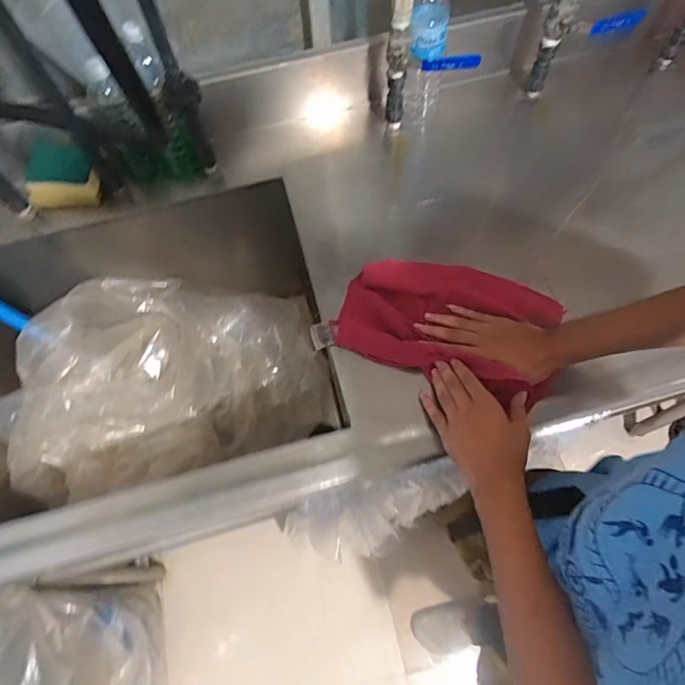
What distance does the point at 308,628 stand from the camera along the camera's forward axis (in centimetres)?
126.3

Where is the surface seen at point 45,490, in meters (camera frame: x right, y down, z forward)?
(-0.463, 0.231, 0.724)

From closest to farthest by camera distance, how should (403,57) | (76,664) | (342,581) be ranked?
(403,57), (76,664), (342,581)

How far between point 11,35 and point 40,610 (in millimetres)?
789

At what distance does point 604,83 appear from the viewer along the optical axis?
87.1cm

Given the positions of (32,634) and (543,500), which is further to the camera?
(32,634)

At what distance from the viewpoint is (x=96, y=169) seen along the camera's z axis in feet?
2.387

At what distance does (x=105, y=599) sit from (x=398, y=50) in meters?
1.056

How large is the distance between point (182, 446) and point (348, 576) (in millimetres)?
810

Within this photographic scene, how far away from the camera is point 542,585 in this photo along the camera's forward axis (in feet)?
1.319

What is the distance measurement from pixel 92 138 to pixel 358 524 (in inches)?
31.29

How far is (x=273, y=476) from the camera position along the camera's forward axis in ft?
1.799

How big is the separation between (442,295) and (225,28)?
596 mm

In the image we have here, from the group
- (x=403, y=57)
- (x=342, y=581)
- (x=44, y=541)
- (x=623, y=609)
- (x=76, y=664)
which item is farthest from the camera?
(x=342, y=581)

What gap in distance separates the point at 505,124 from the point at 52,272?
86.6 cm

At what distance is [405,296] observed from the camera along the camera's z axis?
0.634m

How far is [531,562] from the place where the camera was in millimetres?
413

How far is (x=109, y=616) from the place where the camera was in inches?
32.99

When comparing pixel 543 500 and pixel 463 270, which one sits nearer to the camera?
pixel 543 500

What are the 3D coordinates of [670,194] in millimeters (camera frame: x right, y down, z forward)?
(776, -350, 1095)

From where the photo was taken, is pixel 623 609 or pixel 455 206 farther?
pixel 455 206

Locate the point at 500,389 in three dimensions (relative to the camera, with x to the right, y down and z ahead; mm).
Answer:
(190, 56, 557)

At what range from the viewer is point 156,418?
0.776 meters
